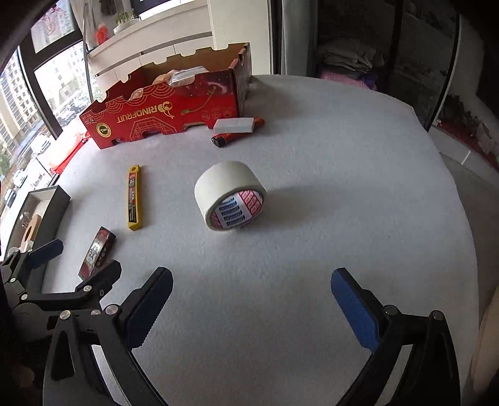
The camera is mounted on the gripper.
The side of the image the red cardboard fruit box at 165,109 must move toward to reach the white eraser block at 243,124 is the right.
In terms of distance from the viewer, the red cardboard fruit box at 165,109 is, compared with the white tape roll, farther.
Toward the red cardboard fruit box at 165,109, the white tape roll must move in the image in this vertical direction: up.
